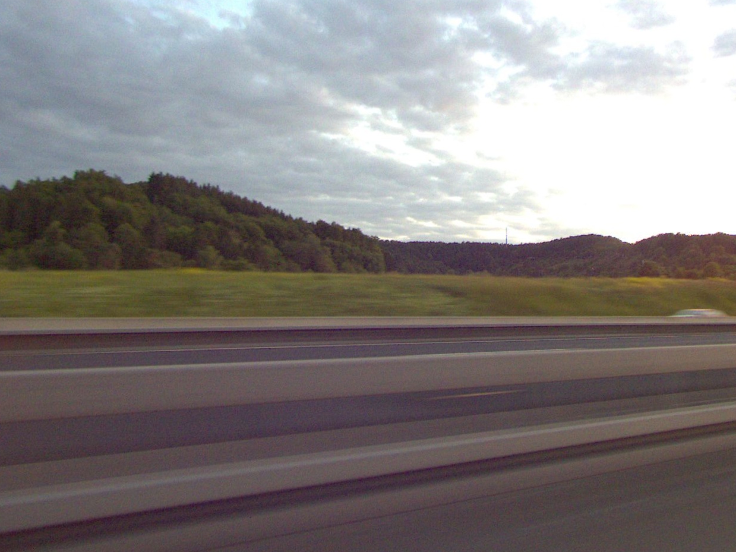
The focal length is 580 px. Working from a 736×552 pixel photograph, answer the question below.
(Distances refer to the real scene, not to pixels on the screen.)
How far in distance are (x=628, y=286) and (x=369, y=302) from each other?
103ft

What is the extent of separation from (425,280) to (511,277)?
12.0m

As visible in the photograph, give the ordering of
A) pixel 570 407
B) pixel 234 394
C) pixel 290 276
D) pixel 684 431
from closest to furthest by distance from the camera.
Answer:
1. pixel 234 394
2. pixel 684 431
3. pixel 570 407
4. pixel 290 276

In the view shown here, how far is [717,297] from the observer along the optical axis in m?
64.3

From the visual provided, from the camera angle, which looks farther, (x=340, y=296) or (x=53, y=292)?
(x=340, y=296)

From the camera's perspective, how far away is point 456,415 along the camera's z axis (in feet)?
24.0

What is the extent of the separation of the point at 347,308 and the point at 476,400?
3850 cm

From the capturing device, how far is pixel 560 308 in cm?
5048

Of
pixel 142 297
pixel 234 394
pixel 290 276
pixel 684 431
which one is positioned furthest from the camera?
pixel 290 276

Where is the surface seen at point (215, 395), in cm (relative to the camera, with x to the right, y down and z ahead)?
(-68, 52, 265)

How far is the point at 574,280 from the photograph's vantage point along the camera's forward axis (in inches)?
2598

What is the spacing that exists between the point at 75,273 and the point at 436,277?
29.9 metres

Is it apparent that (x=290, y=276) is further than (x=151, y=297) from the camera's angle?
Yes

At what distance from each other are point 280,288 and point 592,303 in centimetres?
2986

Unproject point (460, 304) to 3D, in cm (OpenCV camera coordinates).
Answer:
(752, 221, 4705)

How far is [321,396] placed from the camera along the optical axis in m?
2.90

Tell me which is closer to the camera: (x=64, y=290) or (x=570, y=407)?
(x=570, y=407)

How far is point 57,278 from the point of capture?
39.4 metres

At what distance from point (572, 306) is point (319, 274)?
76.4 feet

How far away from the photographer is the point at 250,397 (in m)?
2.74

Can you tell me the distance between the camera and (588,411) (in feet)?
24.0

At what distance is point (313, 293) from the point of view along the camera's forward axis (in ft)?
142

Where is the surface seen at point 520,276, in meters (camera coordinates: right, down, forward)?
(16.36, 0.04, 61.67)
